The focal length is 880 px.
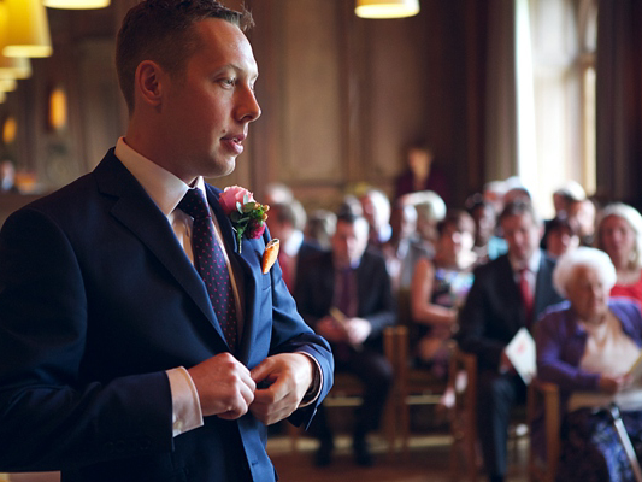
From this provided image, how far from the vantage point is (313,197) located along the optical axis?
1095 cm

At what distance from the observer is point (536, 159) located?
31.0 ft

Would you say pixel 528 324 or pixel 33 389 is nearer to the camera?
pixel 33 389

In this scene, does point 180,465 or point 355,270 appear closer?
point 180,465

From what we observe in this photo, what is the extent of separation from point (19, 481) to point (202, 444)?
49.4 inches

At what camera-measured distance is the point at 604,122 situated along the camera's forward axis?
769 centimetres

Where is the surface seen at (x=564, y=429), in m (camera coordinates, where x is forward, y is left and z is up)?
(3.89, -1.08, -0.83)

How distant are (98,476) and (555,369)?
2.91 m

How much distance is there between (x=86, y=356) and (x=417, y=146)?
990cm

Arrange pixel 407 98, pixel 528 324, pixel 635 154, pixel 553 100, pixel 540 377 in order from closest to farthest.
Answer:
1. pixel 540 377
2. pixel 528 324
3. pixel 635 154
4. pixel 553 100
5. pixel 407 98

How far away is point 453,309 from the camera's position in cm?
540

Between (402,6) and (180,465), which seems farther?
(402,6)

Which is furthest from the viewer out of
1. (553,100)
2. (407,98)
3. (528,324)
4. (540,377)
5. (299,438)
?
(407,98)

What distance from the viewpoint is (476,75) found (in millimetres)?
10343

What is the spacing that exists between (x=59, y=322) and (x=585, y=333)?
3.18 meters

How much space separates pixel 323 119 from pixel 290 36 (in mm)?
1086

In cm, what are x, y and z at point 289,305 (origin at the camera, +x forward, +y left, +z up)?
(157, 6, -12)

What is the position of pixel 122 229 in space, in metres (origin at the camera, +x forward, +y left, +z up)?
(1.31, 0.30, 0.02)

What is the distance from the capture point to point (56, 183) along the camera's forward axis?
1054cm

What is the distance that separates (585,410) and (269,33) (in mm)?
7675

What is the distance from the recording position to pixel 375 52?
36.0 ft

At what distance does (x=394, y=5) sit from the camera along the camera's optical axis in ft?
19.2

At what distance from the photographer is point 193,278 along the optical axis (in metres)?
1.31
